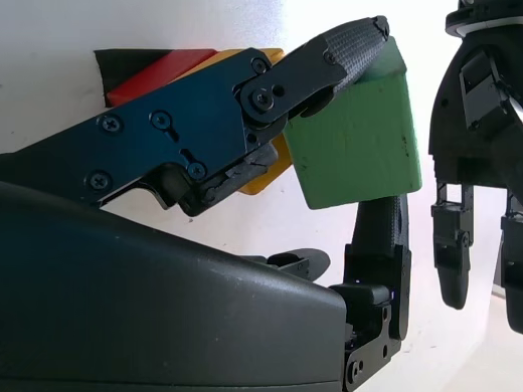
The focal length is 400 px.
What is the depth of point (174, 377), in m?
0.060
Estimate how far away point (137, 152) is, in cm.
7.5
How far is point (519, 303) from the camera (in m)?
0.273
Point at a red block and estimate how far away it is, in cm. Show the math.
Pixel: (178, 61)
Edge pixels: (112, 103), (199, 49)
Size in the image = sqrt((199 - 112)^2 + (103 - 49)^2) = 102 px
Real size: about 5.5 cm
Distance from the camera = focal length * real size / size in the image = 400 * 5.5 / 102 = 21.6 cm
